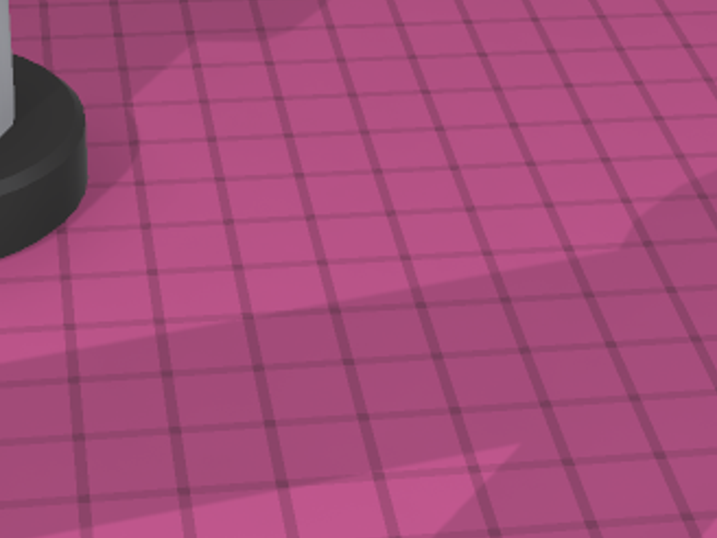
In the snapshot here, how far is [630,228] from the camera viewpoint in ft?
2.803

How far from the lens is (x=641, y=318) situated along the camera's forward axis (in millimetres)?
801

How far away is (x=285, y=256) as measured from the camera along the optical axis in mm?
827

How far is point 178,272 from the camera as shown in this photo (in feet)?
2.675
